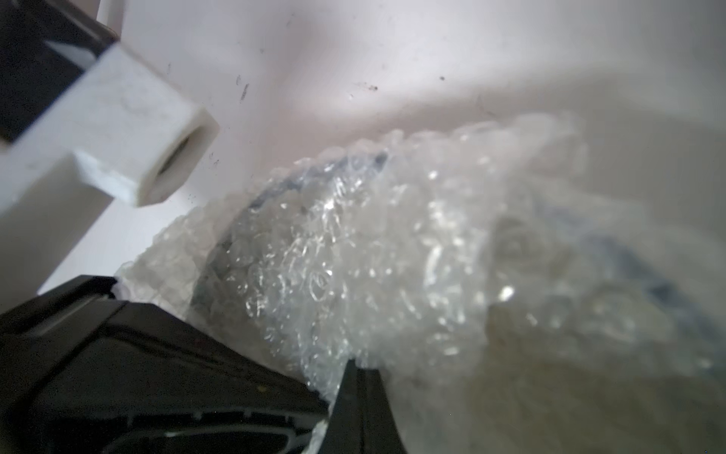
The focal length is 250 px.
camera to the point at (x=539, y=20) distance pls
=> About 74 millimeters.
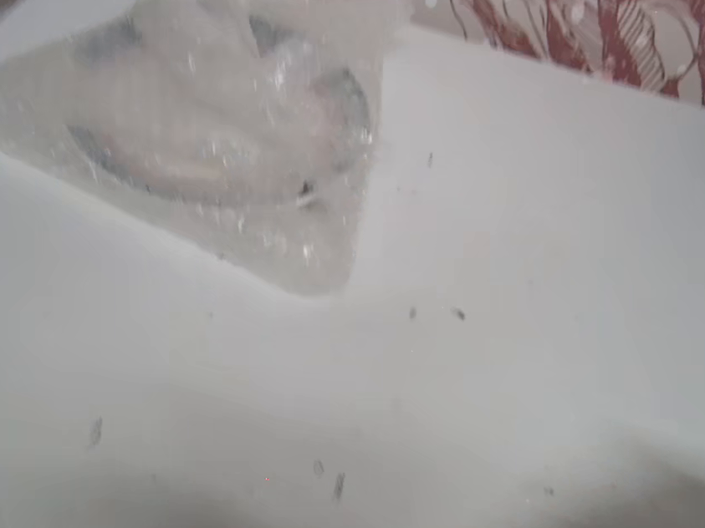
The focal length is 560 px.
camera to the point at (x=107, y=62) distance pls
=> About 348 millimeters.
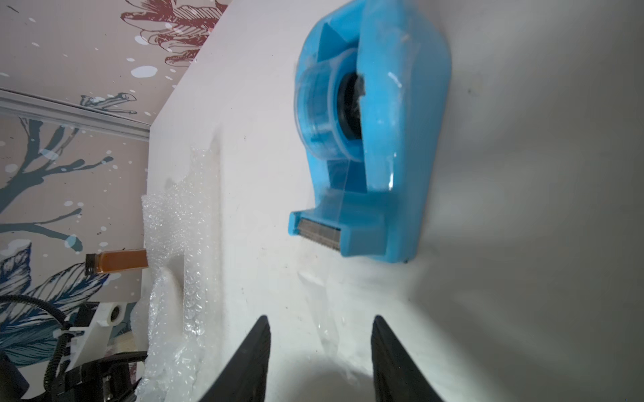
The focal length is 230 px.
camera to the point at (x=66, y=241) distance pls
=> About 555 millimeters.
